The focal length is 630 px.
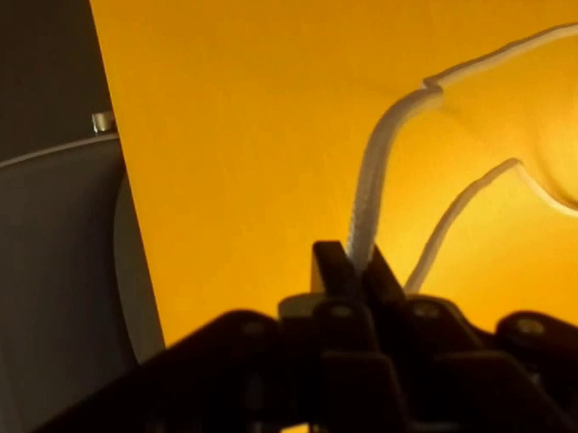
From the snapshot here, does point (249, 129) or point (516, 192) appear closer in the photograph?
point (516, 192)

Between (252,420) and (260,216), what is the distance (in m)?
0.475

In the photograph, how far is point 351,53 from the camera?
521 mm

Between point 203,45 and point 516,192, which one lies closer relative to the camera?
point 516,192

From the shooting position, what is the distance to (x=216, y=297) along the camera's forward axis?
25.35 inches

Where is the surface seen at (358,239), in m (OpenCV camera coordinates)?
(0.018, 0.006, 0.166)

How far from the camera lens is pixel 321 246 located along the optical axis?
16.7 centimetres

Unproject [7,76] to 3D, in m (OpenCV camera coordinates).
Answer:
(-0.911, -0.455, 1.959)

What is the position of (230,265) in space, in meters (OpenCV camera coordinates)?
(-0.059, 0.049, 0.626)

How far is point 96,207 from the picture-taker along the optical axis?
27.73 inches

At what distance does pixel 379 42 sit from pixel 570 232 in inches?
8.09

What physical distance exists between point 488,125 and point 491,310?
0.504 ft

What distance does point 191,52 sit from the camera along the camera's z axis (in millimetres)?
579

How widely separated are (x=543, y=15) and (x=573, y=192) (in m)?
0.131

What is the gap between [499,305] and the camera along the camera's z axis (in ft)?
1.748

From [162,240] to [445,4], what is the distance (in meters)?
0.353

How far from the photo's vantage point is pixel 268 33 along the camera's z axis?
54.5 cm

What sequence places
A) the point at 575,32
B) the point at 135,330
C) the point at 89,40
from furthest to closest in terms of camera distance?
the point at 89,40 > the point at 135,330 > the point at 575,32

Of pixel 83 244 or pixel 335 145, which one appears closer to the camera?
pixel 335 145

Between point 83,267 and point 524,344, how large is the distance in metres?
0.670

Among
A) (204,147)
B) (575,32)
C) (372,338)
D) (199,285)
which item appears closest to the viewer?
(372,338)

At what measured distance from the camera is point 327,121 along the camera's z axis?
545 millimetres

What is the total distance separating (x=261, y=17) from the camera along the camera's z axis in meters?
0.544
